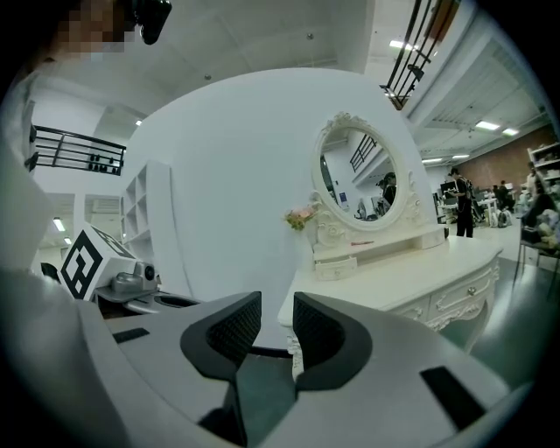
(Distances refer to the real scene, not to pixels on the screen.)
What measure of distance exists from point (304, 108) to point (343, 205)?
703mm

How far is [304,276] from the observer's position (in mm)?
642

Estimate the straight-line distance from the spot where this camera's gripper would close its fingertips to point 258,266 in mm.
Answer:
786

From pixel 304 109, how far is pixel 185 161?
1.09 m

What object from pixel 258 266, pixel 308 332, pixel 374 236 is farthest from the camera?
pixel 258 266

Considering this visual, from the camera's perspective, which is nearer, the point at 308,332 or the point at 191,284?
the point at 308,332

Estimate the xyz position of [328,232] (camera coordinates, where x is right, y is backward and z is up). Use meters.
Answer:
(0.269, -0.671, -0.034)

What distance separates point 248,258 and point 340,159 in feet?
2.81

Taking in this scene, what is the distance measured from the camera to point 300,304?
0.09 metres

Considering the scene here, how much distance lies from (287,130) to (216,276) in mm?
1169

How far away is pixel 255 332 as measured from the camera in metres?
0.09

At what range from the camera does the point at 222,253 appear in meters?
0.92

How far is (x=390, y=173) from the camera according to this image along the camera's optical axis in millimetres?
618

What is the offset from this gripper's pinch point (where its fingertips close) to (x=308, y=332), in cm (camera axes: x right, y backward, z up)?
(2.9, 2.8, -2.3)

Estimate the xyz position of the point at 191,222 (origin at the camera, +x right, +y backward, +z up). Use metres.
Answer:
(-0.727, -0.995, 0.027)

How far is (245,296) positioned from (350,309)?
0.253 feet

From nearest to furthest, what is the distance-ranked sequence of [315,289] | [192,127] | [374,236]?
[315,289]
[374,236]
[192,127]

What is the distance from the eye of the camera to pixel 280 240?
0.80 metres

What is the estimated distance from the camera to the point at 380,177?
643mm

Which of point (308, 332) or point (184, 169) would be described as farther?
point (184, 169)

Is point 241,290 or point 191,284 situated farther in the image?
point 191,284

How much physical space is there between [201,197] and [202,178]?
0.15m

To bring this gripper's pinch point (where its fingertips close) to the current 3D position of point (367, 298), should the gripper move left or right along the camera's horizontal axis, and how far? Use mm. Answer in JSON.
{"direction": "right", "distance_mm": 275}

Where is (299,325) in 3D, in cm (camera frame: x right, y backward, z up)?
(1.7, -8.9, -7.9)

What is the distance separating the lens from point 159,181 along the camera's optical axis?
0.94 meters

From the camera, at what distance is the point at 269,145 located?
78.8cm

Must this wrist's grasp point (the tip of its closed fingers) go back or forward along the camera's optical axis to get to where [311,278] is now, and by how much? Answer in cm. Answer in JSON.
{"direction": "forward", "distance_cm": 48.2}
